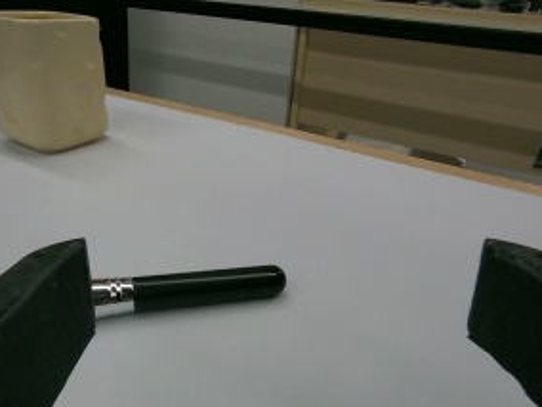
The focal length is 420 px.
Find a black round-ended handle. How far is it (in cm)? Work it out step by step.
Pixel: (184, 291)
Edges: (135, 295), (285, 278)
Size in pixels = √((285 − 135)² + (295 − 278)²) = 151 px
True size ≈ 7.7 cm
Depth = focal length × true size ÷ size in pixels = 420 × 7.7 ÷ 151 = 21.4 cm
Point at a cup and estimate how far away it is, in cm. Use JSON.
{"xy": [41, 44], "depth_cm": 32.5}
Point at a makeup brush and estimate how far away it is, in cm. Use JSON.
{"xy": [149, 293], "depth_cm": 20.2}
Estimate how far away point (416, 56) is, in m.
1.29
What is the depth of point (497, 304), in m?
0.08
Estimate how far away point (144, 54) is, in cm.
174.5
